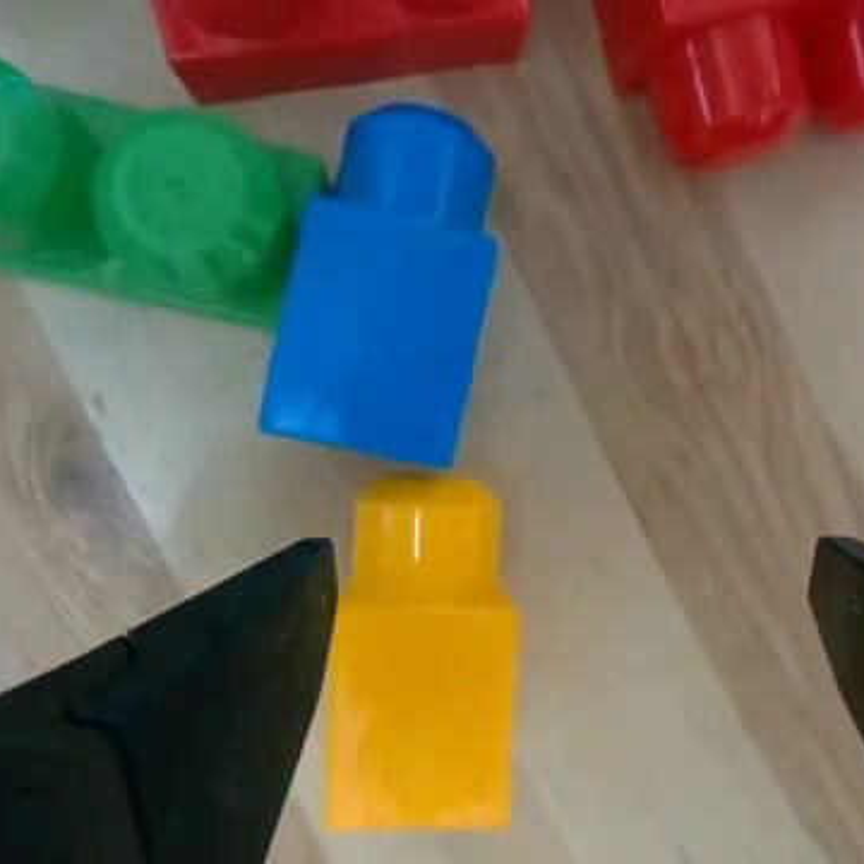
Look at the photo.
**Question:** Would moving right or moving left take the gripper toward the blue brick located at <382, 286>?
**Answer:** Left

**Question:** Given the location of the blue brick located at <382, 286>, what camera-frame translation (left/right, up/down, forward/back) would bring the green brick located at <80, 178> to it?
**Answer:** 4.5cm right, 1.6cm down, 0.4cm forward

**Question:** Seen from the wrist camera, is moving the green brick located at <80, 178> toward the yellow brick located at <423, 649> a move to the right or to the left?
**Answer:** Right

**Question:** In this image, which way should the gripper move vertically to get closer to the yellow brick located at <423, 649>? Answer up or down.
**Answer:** Down

